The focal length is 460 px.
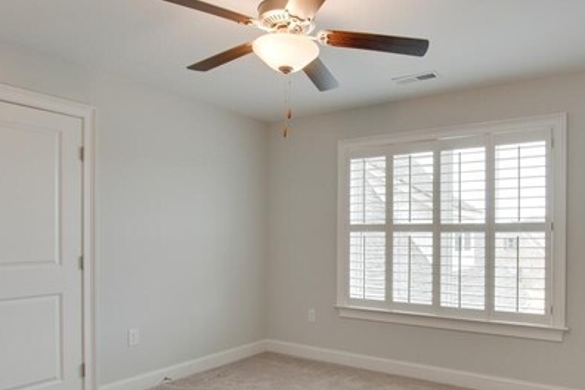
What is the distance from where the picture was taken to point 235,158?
15.7ft

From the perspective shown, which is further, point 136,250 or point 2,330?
point 136,250

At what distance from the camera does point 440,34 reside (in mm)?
2807

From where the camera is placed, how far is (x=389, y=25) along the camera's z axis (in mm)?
2739

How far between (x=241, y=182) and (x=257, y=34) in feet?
6.79

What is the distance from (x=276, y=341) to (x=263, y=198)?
1555 mm

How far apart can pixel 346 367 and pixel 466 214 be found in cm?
185

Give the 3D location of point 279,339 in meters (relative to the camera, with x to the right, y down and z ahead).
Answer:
(-0.13, 1.55, 4.85)

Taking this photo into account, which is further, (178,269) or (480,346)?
(178,269)

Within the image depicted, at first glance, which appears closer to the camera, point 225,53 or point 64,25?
point 225,53

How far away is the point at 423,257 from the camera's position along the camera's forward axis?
12.8ft

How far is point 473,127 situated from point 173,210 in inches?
105

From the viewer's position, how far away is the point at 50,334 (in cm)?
337

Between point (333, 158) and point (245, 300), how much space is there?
173cm

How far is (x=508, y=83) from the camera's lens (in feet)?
11.6

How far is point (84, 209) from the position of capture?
11.8 feet

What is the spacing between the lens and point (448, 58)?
314 centimetres

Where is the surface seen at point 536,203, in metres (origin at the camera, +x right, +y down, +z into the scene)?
(1.87, 0.06, 3.30)

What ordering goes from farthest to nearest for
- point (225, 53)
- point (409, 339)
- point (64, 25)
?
point (409, 339) > point (64, 25) > point (225, 53)

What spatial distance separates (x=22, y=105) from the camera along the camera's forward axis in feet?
11.0

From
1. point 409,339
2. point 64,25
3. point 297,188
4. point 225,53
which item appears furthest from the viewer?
point 297,188

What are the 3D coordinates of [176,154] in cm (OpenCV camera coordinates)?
(-99, -34, 425)

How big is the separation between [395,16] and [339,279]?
257 centimetres
